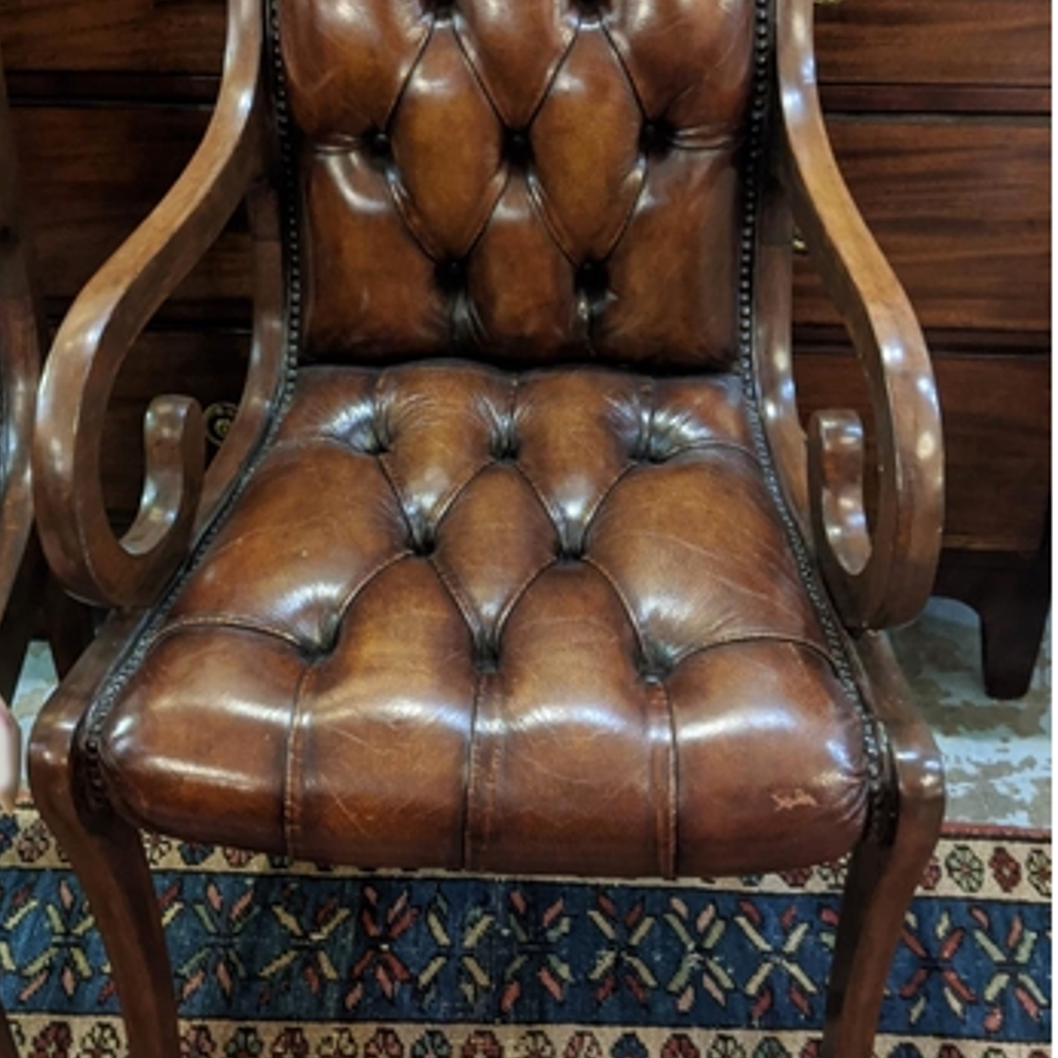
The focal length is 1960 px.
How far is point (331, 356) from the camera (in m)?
1.374
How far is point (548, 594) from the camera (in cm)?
117.6
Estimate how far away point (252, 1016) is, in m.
1.424
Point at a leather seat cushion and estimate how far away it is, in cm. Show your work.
Position in the image: (496, 637)
Edge pixels: (136, 649), (833, 637)
Span in the image = sqrt((833 - 136)^2 + (649 - 637)^2) = 697 px
Actual span: about 40.5 cm
Distance = focal length * actual span / span in the image = 1960 * 40.5 / 697 = 113.9 cm
